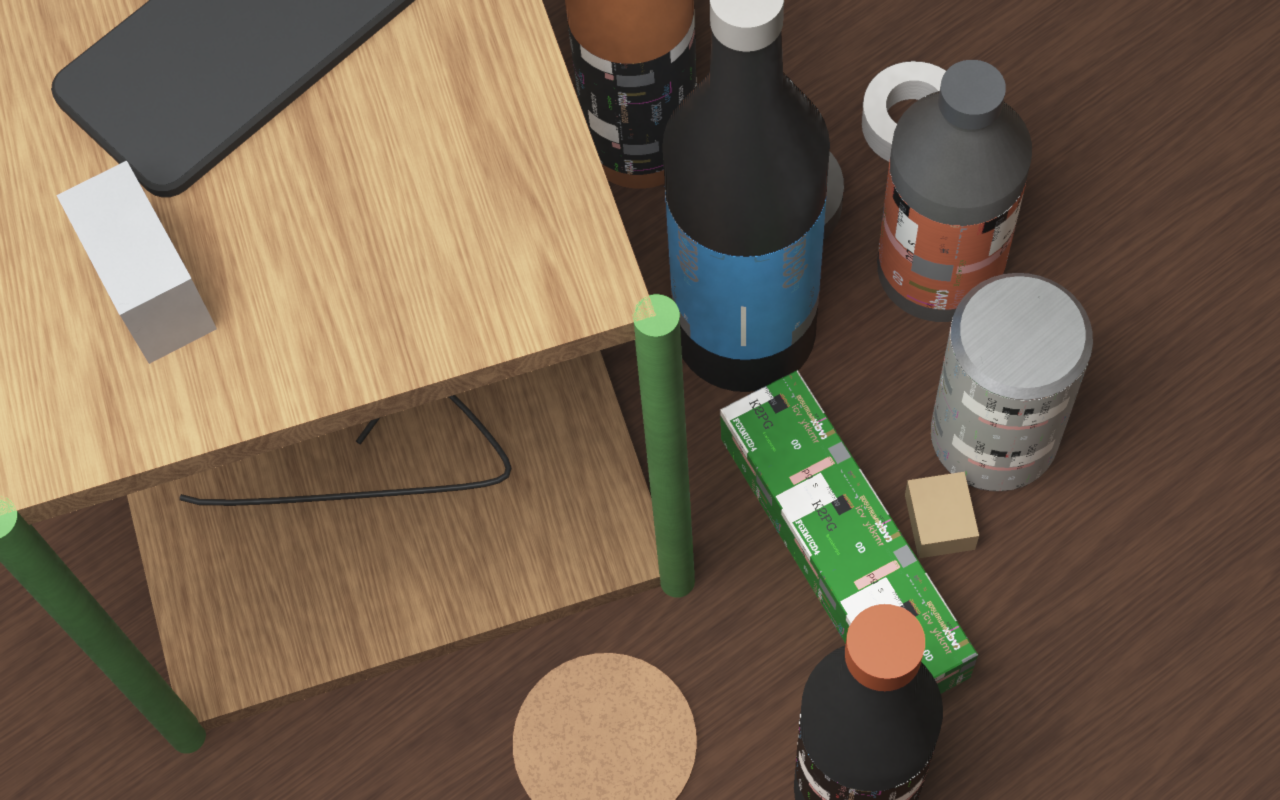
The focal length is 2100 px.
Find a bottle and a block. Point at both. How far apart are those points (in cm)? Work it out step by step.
Bottle: at (952, 192), depth ≈ 100.4 cm
Block: at (941, 515), depth ≈ 105.3 cm
Offset in the image plane ≈ 15.7 cm
Depth offset = 105.3 − 100.4 = 4.9 cm
Total distance = √(offset in the image plane² + depth offset²) = √(15.7² + 4.9²) = 16.4 cm
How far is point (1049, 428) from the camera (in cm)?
101.1
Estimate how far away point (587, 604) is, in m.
1.055
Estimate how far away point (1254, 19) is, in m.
1.189
